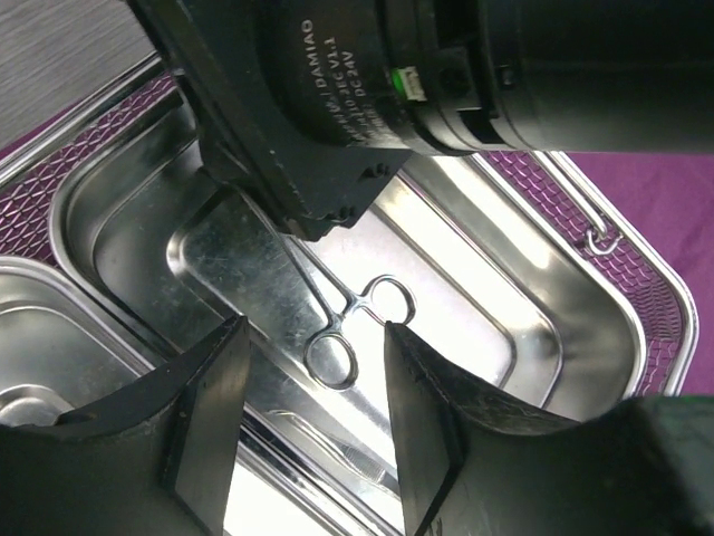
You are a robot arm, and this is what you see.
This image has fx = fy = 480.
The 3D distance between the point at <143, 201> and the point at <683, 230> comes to 364 millimeters.
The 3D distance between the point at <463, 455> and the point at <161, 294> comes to 166 millimeters.
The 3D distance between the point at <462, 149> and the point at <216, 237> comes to 142 millimeters.
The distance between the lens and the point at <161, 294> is 199 millimeters.
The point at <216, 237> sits 215 millimeters from the camera.
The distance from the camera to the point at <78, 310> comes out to 148 millimeters.
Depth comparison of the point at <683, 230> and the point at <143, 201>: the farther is the point at <683, 230>.
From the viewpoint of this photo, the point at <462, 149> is 102 millimeters away.
